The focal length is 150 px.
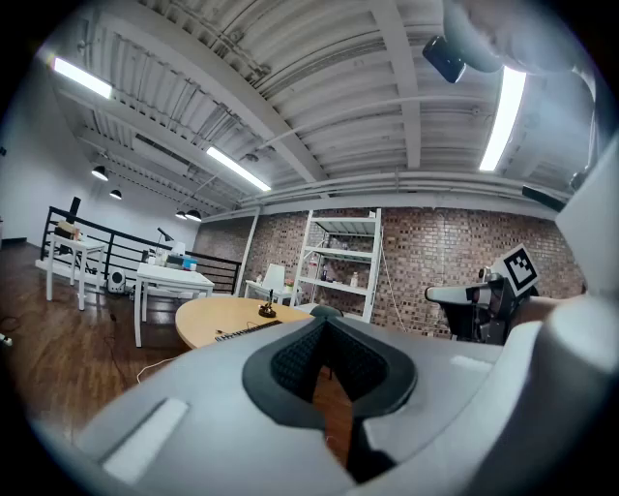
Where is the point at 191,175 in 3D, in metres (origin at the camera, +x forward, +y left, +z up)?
(2.886, 3.108, 1.811)

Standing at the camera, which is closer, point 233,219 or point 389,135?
point 389,135

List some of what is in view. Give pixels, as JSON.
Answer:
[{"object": "keyboard", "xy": [250, 329]}]

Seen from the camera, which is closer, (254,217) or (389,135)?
(389,135)

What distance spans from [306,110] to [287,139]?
44.6 centimetres

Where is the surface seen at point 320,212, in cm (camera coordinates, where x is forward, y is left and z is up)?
(293.1, -16.4, 69.3)

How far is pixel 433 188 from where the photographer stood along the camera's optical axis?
66.98 inches

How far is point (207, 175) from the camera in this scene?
3008mm

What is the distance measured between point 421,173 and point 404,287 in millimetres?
1584

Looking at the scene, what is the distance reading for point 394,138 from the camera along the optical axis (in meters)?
1.562

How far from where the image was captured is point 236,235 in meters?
4.259

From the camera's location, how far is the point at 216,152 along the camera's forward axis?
62.81 inches

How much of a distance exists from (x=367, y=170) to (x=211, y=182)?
378.0 cm

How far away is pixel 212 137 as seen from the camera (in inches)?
76.04

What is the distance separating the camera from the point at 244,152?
234.5cm

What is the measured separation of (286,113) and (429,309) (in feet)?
10.707

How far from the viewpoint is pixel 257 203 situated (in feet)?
12.606

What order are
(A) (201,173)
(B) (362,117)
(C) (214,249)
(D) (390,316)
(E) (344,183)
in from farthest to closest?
(C) (214,249) → (A) (201,173) → (E) (344,183) → (D) (390,316) → (B) (362,117)
